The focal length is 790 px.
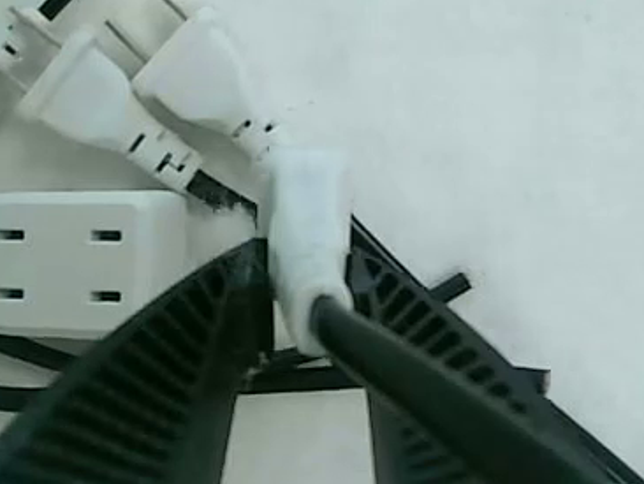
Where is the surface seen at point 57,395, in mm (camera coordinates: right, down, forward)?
(-31, 18, 96)

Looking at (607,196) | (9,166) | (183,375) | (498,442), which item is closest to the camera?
(498,442)

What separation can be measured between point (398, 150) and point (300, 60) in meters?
0.029

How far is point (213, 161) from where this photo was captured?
174mm

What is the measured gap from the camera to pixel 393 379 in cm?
9.1

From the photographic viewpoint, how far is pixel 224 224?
0.577ft

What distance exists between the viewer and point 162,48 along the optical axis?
0.164 m

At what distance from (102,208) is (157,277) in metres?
0.017

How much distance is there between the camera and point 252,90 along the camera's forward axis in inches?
6.48

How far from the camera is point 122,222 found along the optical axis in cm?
15.6

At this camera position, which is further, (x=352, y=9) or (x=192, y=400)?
(x=352, y=9)

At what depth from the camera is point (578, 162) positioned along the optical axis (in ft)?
0.536

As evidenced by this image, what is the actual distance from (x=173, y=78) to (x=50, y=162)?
0.039 metres

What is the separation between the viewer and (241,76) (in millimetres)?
163

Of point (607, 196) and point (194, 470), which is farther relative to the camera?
point (607, 196)

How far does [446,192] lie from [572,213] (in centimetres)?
2.6

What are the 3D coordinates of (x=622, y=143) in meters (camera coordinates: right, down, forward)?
(0.062, -0.020, 0.162)

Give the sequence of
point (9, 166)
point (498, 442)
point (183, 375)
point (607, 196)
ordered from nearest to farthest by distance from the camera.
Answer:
1. point (498, 442)
2. point (183, 375)
3. point (607, 196)
4. point (9, 166)

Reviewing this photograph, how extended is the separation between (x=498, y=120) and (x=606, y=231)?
3.2 centimetres

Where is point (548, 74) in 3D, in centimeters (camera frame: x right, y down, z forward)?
(4.8, -3.5, 16.3)

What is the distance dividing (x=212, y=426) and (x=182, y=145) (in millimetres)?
80

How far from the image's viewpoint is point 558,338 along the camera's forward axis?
6.53 inches

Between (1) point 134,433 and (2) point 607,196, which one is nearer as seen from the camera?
(1) point 134,433
